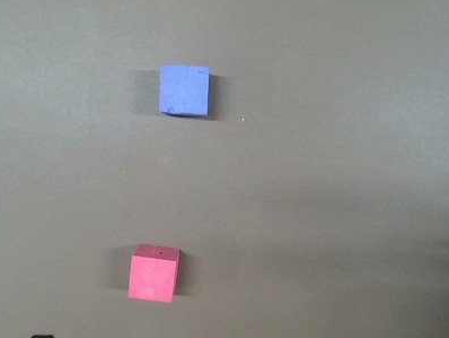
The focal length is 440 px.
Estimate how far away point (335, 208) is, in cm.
63.0
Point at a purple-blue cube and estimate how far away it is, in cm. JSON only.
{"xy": [184, 83], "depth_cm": 54.8}
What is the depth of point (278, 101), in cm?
60.7
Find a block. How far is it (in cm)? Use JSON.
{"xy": [155, 263], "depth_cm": 58.4}
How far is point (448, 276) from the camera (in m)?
0.65
